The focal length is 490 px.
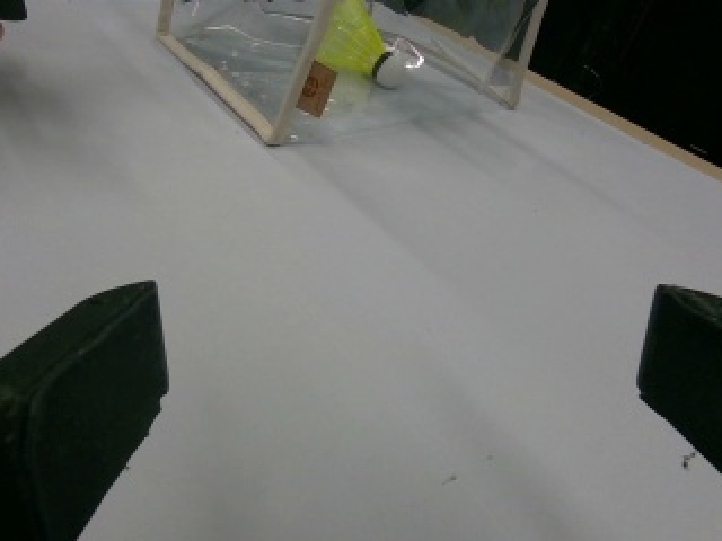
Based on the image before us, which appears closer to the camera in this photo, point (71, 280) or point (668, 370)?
point (668, 370)

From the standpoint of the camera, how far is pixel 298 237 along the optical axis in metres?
0.257

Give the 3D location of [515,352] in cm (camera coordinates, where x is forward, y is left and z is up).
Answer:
(22.2, -7.0, -3.7)

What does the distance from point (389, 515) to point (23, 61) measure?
393mm

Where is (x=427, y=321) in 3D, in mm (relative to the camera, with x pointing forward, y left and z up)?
(228, -31, -24)

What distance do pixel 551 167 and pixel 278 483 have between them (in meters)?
0.305

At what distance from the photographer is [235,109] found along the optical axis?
34.3cm

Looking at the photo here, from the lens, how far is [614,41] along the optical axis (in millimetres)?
1704

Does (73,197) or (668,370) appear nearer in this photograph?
(668,370)

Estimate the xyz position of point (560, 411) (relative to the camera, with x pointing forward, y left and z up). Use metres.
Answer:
(0.202, -0.083, -0.058)

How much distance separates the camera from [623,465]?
0.618 feet

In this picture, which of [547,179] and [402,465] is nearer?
[402,465]

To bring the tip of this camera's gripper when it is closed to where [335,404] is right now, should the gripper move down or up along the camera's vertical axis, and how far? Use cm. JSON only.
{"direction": "down", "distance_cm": 4.5}

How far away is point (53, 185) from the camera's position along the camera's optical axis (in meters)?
0.255

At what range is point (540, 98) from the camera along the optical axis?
0.477m

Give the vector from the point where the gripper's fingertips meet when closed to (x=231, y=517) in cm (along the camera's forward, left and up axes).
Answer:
(3.9, 4.9, -7.0)

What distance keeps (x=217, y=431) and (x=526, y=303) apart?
0.160m

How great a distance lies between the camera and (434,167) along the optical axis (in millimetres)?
338

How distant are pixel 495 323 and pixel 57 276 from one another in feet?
0.648

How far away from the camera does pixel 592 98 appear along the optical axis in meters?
1.842

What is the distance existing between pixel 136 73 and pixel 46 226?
0.622 feet

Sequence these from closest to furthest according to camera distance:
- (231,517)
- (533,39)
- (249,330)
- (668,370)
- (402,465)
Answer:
(668,370)
(231,517)
(402,465)
(249,330)
(533,39)

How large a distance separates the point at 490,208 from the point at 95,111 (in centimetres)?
26.2

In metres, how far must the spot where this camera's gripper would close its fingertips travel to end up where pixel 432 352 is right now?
0.108

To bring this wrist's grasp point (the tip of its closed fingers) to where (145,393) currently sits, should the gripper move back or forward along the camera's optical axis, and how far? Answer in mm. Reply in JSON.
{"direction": "back", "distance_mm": 34}

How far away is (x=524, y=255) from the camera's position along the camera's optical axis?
0.915 feet

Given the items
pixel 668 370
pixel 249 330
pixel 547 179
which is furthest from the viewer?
pixel 547 179
